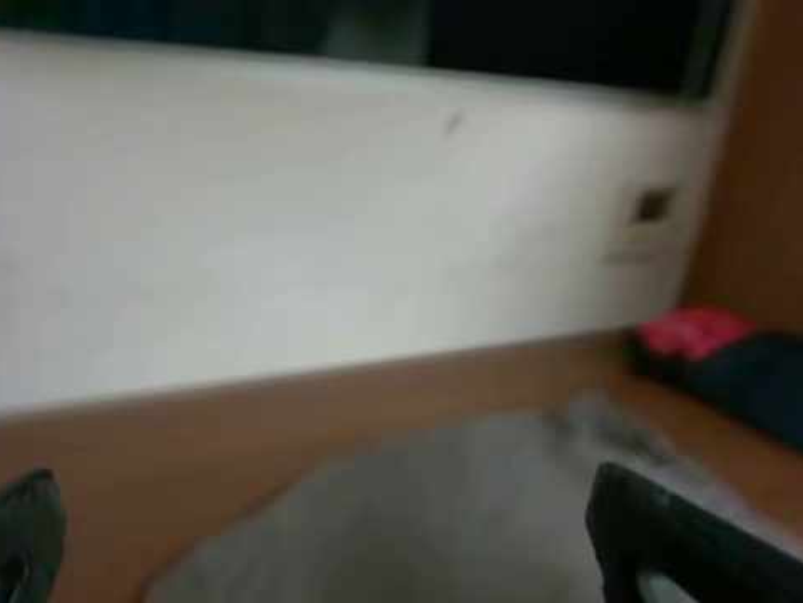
(1) Q: in the gripper's own frame, how should the end effector translate to align with the grey fabric located at x=437, y=520?
Solution: 95mm to the right / 310mm down
(2) find the forward offset of the grey fabric located at x=437, y=520 from the fingertips along the approach axis
Solution: 274mm
